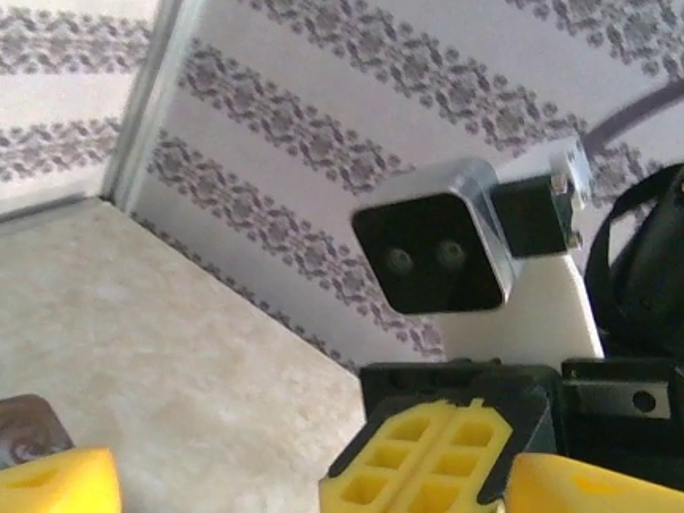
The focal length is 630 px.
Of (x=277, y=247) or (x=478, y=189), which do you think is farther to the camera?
(x=277, y=247)

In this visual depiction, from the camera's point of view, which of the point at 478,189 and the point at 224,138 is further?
the point at 224,138

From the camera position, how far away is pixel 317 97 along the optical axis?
2.469 feet

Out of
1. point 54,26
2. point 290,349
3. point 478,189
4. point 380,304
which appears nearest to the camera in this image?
point 478,189

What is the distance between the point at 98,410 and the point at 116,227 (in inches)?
12.42

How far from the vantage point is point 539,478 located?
0.277 feet

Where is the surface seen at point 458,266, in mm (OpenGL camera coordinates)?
(34, -3, -188)

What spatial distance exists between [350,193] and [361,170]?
0.033 m

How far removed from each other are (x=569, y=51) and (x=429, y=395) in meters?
0.556

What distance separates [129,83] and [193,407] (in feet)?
1.435

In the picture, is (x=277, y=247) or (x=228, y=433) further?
(x=277, y=247)

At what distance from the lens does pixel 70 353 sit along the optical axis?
22.62 inches

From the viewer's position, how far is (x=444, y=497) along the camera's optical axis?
0.150m

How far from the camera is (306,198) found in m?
0.795

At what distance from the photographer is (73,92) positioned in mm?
712

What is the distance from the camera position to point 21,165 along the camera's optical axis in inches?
27.50

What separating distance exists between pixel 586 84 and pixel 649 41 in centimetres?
6.7

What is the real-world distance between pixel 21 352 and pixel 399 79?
486mm

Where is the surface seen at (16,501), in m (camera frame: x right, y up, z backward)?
(-0.038, -0.029, -0.071)

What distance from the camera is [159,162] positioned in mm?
859

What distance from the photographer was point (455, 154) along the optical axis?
0.714m

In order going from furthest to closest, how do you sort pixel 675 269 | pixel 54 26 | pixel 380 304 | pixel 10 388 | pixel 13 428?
pixel 380 304, pixel 54 26, pixel 10 388, pixel 13 428, pixel 675 269

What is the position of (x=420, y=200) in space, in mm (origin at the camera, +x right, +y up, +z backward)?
(22, 16, -180)
